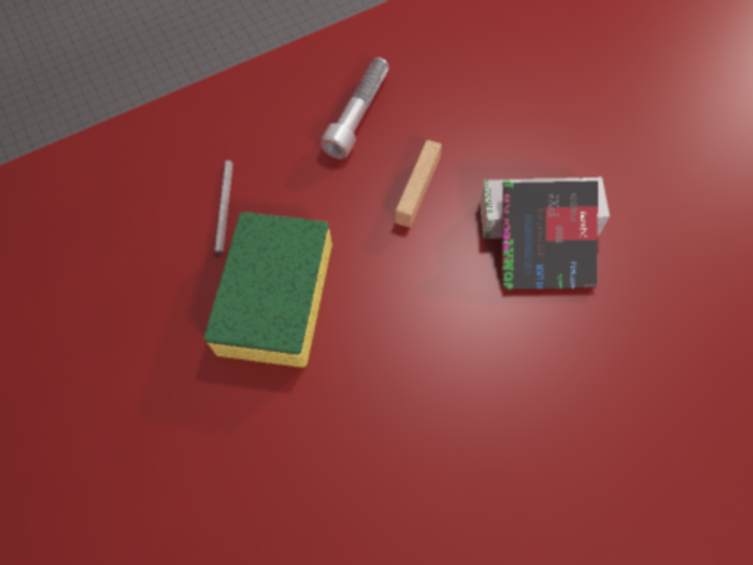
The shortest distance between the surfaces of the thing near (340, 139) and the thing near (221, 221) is 2.9 in.
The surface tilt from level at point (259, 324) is 0 deg.
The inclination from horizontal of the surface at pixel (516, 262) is 33 deg.
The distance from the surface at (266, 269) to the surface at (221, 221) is 3.0 in.
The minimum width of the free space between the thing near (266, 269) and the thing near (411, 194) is 2.0 in.
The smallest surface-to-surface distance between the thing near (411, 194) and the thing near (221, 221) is 5.1 in.
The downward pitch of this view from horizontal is 63 deg.
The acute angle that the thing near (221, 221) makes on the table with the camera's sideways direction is 89 deg.
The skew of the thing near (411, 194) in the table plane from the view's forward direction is 25 deg.
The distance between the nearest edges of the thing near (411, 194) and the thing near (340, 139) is 2.1 in.
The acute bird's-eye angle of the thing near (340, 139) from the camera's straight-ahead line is 27 deg.
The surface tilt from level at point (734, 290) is 0 deg.
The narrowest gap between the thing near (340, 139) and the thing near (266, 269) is 2.9 in.
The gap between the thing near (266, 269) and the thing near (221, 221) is 0.6 in.
